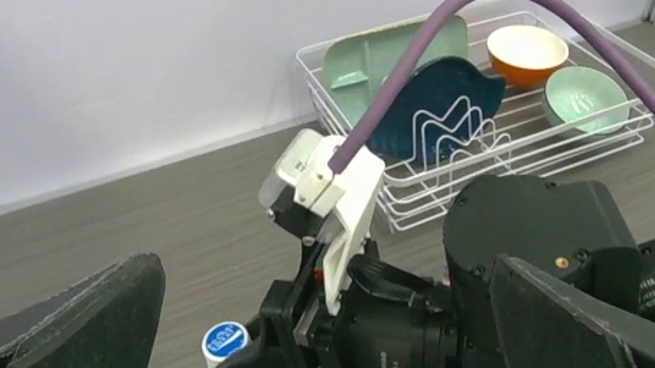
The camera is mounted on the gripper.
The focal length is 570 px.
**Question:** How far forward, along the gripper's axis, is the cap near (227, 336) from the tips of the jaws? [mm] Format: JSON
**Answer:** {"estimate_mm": 79}

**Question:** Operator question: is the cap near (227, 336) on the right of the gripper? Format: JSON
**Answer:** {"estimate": false}

